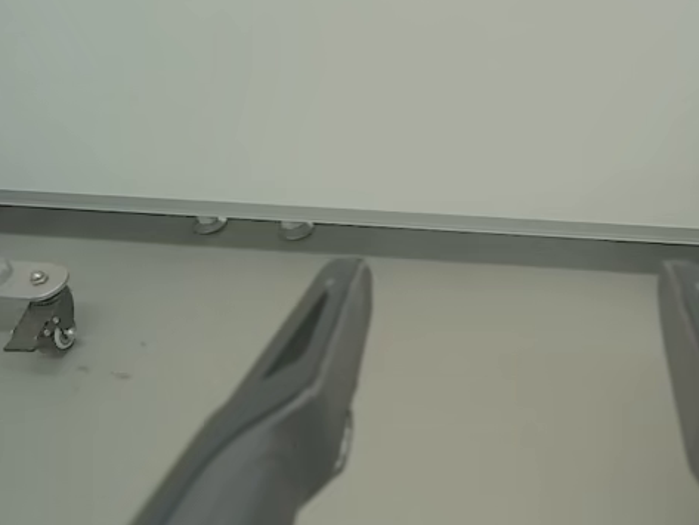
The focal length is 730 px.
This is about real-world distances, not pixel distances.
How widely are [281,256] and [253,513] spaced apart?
75.4cm

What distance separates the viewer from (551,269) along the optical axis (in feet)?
2.455

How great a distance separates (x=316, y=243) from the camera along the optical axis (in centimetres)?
83.8

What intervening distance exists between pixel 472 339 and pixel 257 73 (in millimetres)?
316

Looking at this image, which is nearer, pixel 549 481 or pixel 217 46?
pixel 549 481

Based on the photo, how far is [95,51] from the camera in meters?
0.691

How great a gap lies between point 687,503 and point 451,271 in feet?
1.090

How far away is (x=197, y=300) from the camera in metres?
0.792

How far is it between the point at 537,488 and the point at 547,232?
0.823 feet

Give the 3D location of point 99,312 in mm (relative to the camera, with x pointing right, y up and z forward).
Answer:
(-248, -50, 800)

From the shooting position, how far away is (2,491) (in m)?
0.654

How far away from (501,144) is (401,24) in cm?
14.1

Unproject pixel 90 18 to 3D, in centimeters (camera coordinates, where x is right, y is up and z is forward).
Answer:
(-22.2, 21.4, 67.0)

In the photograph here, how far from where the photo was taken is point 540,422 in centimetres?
61.4

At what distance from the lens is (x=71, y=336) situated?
2.472 ft

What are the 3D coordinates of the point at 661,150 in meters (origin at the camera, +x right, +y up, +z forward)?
(0.277, 0.100, 0.605)

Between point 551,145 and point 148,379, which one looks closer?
point 551,145

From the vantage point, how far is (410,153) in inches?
26.69

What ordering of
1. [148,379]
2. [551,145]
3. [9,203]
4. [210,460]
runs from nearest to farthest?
1. [210,460]
2. [551,145]
3. [148,379]
4. [9,203]

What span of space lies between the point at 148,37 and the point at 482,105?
0.299 metres

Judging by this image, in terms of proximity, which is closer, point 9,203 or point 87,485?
point 87,485

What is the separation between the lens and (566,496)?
0.560 meters

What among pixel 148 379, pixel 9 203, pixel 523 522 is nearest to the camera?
pixel 523 522
